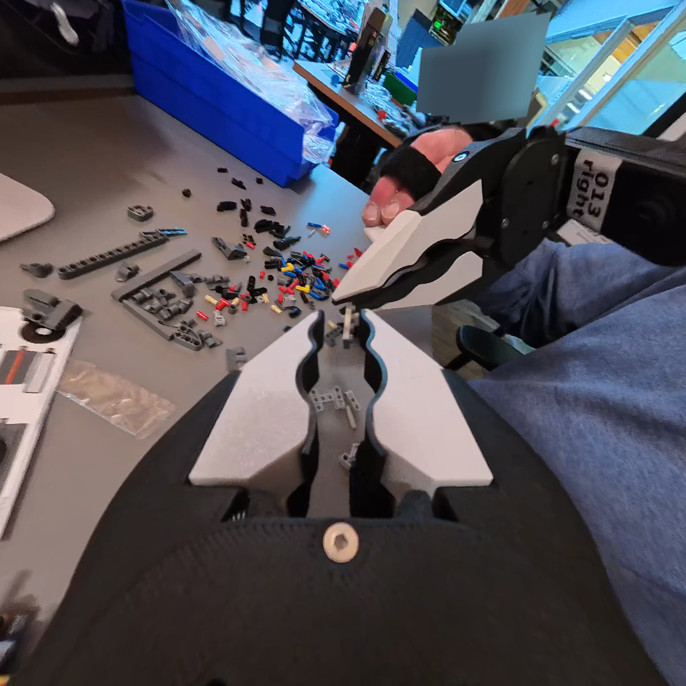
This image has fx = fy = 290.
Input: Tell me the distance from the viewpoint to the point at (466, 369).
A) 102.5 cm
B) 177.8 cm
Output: B) 177.8 cm
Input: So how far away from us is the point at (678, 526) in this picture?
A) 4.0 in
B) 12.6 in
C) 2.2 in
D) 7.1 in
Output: D) 7.1 in
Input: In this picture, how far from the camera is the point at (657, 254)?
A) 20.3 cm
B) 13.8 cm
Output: B) 13.8 cm
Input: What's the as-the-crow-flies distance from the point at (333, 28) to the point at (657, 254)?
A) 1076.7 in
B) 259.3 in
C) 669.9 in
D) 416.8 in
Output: B) 259.3 in
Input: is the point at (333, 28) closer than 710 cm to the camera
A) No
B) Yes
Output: B) Yes
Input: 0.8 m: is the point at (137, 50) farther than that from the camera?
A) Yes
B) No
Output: B) No
